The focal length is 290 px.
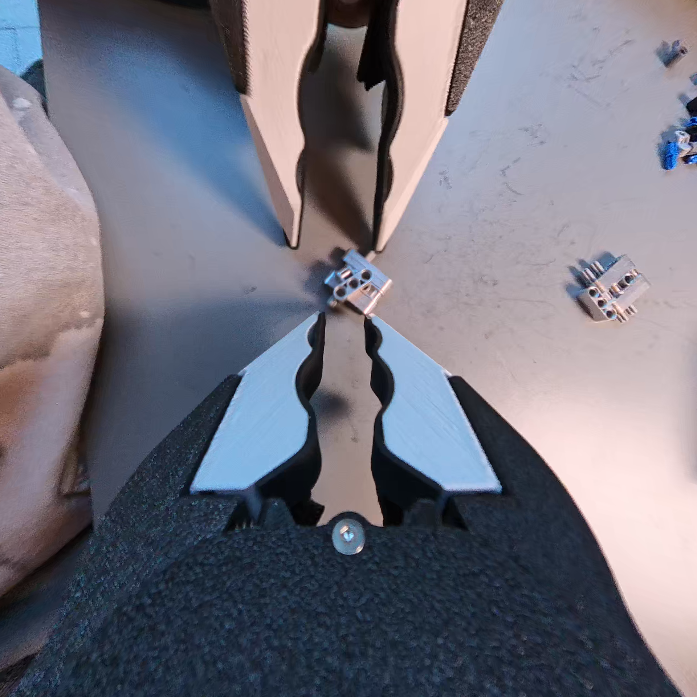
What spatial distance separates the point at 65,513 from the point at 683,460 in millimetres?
342

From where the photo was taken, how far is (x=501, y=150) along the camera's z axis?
182 millimetres

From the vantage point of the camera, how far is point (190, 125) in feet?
0.538

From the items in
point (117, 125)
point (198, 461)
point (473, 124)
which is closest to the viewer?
point (198, 461)

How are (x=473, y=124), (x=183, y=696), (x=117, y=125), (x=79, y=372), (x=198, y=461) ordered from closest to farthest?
(x=183, y=696), (x=198, y=461), (x=79, y=372), (x=117, y=125), (x=473, y=124)

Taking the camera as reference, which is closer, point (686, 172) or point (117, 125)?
point (117, 125)

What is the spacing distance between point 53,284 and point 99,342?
4.0 cm

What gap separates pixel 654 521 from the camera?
0.172 meters

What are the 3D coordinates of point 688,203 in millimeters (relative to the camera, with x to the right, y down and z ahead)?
(223, -95, 192)

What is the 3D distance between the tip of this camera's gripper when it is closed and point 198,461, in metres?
0.100

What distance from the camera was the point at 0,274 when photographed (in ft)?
0.343

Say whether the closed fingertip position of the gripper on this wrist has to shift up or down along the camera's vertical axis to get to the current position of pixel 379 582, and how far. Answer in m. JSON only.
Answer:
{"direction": "down", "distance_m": 0.051}

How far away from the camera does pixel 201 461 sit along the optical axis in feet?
0.224

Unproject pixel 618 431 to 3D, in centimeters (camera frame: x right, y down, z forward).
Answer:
(16.1, 4.9, 17.5)

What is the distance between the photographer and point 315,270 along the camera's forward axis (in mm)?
165

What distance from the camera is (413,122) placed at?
120mm

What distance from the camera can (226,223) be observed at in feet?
0.531

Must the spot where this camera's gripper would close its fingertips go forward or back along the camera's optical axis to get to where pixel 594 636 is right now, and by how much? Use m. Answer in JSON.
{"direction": "back", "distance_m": 0.111}

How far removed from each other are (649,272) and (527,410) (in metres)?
0.122

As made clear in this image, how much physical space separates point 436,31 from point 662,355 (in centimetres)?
21.6

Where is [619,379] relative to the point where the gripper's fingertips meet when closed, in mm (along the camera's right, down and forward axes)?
(165, 33, 25)

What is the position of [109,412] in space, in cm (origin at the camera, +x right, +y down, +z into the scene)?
(-12.0, 3.3, 14.7)

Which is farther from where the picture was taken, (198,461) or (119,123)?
(119,123)

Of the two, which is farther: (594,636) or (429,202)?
(429,202)

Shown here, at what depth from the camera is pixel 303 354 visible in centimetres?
10.5

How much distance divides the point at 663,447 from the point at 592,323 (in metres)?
0.085

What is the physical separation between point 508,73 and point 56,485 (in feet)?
1.116
